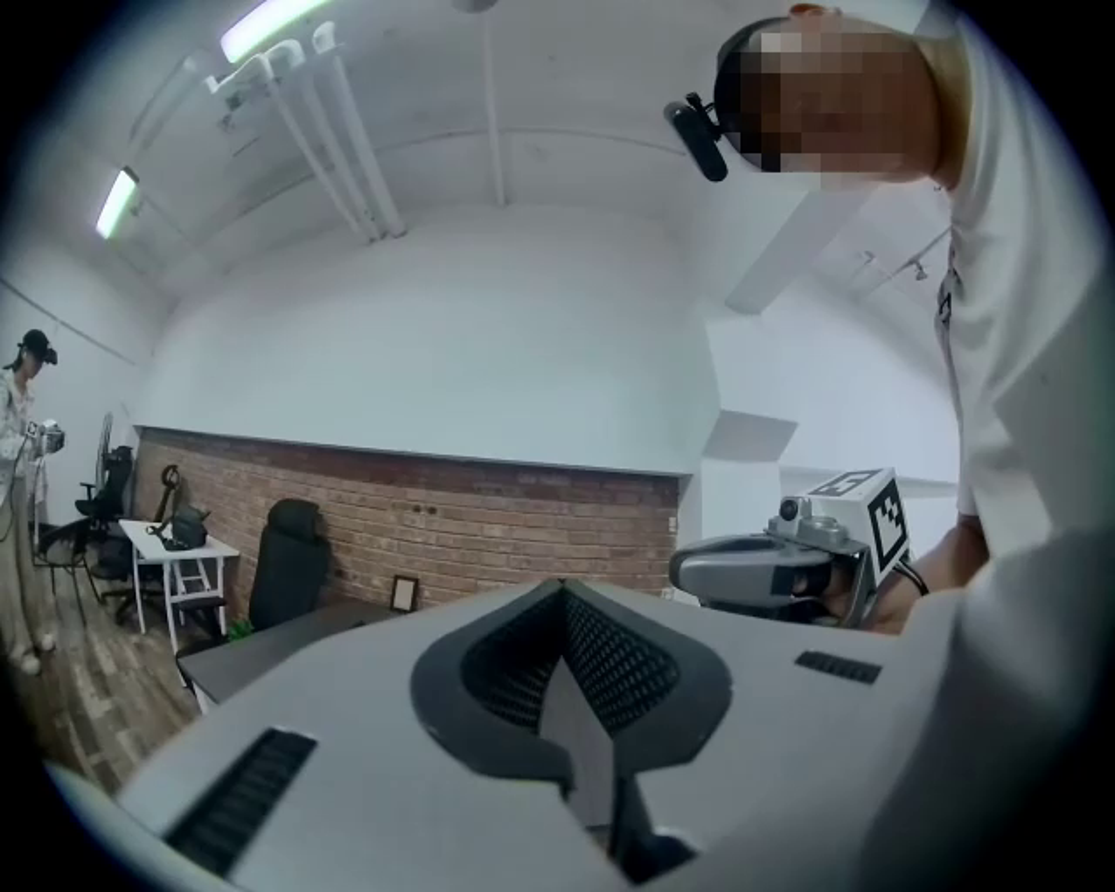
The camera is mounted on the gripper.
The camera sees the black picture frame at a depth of 97 cm.
